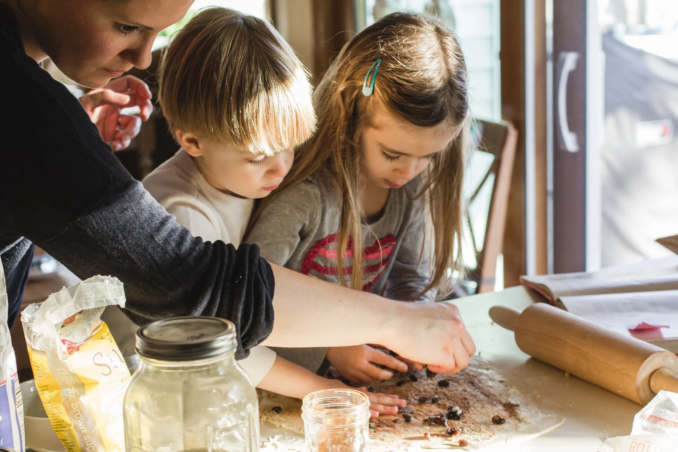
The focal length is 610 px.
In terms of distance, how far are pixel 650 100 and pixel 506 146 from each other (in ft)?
2.25

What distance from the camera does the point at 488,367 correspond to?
1.09 metres

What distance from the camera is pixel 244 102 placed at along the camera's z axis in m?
0.95

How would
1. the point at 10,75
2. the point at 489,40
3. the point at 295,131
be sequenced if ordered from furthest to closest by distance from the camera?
the point at 489,40, the point at 295,131, the point at 10,75

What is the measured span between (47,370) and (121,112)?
0.89 m

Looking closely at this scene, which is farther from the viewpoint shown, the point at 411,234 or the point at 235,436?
the point at 411,234

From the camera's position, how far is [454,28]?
9.51 feet

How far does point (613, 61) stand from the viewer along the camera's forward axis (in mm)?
2363

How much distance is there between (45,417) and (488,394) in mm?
650

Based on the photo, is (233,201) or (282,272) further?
(233,201)

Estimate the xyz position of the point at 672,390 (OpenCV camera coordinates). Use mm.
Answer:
(474, 234, 864)

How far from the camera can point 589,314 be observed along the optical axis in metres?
1.19

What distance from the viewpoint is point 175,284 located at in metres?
0.66

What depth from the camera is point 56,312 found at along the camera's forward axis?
1.92 feet

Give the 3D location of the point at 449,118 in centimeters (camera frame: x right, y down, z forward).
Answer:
(21, -21, 117)

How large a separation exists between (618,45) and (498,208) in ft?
2.72

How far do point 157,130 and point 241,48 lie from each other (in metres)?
2.55

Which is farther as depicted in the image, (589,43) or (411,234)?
(589,43)

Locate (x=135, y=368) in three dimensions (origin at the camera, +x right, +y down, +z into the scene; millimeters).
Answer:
(-271, 190, 810)

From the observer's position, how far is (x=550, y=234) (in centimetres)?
254

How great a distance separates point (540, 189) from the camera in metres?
2.52

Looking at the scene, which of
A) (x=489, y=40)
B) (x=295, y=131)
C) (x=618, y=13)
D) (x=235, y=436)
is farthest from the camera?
(x=489, y=40)

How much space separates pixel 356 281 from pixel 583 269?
160 cm
